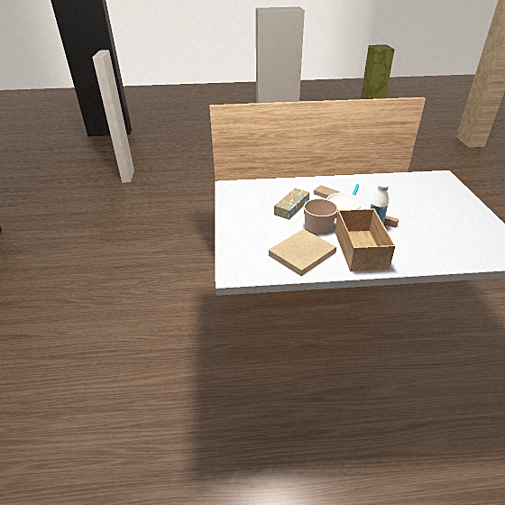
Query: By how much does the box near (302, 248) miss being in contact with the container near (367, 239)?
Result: 0.02 m
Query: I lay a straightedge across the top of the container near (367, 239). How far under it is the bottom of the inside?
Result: 0.08 m
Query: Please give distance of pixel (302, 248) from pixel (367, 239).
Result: 0.22 m
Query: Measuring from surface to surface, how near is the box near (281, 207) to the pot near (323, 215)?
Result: 0.05 m
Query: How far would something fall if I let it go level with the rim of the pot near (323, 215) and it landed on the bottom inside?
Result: 0.07 m
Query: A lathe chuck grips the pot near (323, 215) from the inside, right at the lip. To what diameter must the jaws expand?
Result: 0.10 m
